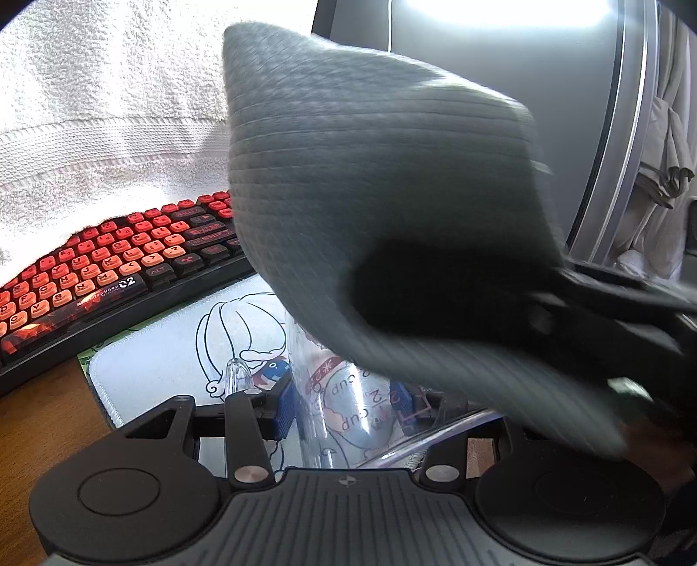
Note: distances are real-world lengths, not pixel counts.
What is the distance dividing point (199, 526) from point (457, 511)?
0.160 ft

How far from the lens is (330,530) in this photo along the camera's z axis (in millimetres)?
47

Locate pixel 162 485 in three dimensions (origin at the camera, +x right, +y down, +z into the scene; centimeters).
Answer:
(-3.9, 4.0, 5.0)

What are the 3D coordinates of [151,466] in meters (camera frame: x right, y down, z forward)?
(-0.045, 0.038, 0.054)

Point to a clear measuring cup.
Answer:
(343, 392)

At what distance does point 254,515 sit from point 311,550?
1.3 centimetres

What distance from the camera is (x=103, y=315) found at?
16.7 cm

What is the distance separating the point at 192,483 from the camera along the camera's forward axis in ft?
0.172

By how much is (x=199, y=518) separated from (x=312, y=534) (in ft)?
0.070

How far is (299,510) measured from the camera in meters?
0.051

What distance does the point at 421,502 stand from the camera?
5.3 centimetres

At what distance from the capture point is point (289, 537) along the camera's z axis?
4.4cm

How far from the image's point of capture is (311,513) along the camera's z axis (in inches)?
1.98

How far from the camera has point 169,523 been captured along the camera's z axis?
4.1 cm
